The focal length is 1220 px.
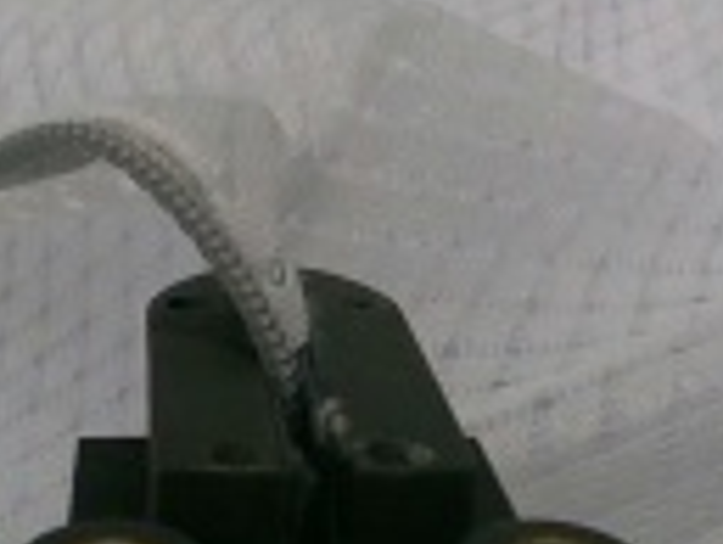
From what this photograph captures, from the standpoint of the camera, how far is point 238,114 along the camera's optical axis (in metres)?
0.185

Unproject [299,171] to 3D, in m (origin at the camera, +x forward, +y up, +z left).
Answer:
(0.178, 0.015, 0.010)

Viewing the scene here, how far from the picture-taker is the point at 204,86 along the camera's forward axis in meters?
0.193

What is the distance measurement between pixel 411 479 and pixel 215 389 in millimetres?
18

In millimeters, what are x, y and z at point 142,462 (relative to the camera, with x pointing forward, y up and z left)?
(91, -14, 17)

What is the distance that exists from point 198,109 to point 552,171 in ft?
0.175

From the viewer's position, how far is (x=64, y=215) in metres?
0.168

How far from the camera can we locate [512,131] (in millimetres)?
183

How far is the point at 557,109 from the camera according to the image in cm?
18.7

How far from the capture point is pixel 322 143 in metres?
0.181

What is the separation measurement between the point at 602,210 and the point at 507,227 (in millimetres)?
14

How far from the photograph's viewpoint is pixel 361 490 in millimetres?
78

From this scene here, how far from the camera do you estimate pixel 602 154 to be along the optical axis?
0.598 ft

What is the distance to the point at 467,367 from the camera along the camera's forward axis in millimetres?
157

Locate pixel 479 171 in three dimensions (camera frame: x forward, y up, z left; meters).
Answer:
(0.179, 0.014, -0.016)
